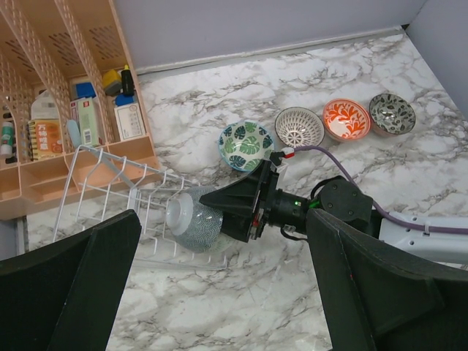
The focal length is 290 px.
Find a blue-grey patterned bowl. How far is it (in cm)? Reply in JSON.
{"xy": [246, 142], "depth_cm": 67.0}
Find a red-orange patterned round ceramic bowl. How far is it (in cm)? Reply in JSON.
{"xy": [346, 120], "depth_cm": 71.3}
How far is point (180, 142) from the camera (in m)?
0.671
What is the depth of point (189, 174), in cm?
64.3
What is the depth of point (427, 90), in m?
0.806
